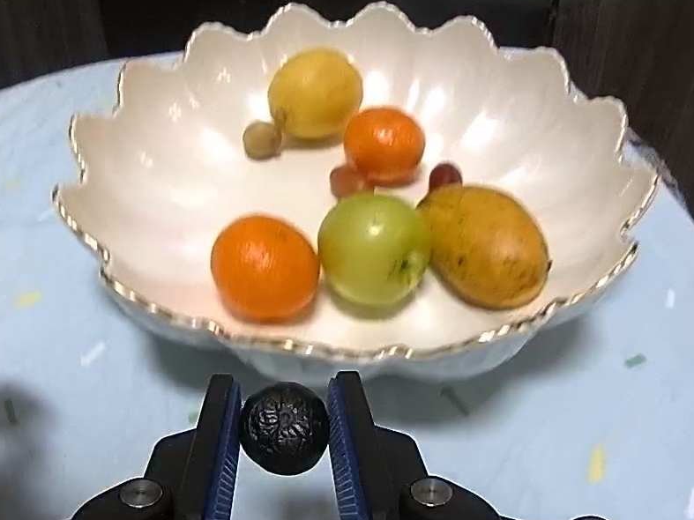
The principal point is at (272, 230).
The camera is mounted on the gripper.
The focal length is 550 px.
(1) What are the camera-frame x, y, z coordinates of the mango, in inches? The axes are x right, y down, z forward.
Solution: (3.3, -0.1, 8.5)
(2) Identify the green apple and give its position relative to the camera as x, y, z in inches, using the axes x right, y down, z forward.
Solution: (1.4, 0.0, 8.3)
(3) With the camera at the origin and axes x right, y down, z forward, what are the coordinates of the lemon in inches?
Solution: (0.7, -3.5, 11.8)
